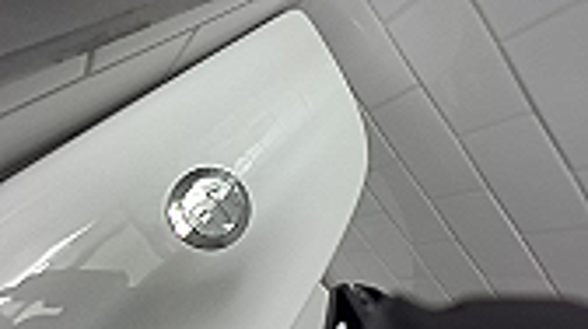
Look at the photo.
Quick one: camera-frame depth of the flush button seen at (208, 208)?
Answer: ~22.1 cm
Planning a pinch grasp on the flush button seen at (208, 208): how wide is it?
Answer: ~5.9 cm
